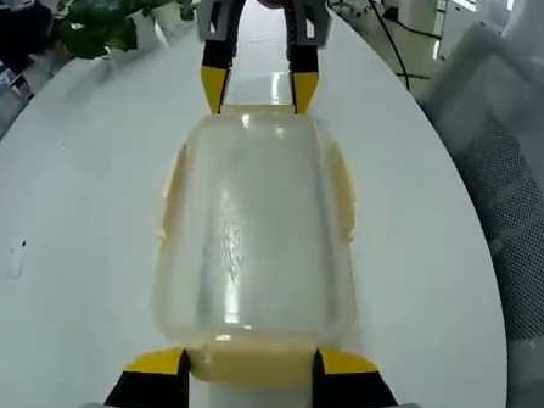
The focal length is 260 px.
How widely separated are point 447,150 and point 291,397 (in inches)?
13.72

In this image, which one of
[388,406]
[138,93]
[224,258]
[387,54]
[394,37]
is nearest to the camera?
[388,406]

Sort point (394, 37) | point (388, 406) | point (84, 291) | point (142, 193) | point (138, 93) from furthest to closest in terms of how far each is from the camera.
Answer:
point (394, 37)
point (138, 93)
point (142, 193)
point (84, 291)
point (388, 406)

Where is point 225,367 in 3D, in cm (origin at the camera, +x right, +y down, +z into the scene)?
(-2.1, 7.5, 10.1)

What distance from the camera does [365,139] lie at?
282 millimetres

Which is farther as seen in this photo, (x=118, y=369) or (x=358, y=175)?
(x=358, y=175)

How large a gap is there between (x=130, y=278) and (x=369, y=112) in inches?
13.42

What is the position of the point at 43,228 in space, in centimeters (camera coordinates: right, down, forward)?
(-34.1, 2.6, 27.1)

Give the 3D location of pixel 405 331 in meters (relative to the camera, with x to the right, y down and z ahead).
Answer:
(0.108, 0.099, 0.167)

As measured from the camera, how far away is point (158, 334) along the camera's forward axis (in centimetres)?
18.4

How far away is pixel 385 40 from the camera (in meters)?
2.20

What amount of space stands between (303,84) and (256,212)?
108 millimetres

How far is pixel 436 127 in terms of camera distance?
30.8 centimetres

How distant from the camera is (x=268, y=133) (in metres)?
0.20

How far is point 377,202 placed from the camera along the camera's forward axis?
9.24 inches

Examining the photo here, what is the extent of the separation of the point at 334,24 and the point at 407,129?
0.44 metres

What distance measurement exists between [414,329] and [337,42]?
0.53 m

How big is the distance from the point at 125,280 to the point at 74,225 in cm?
13.2

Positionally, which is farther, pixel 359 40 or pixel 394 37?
pixel 394 37

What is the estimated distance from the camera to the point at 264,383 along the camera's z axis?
0.10 metres

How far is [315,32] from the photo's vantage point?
6.44 inches

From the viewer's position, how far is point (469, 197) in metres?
0.23
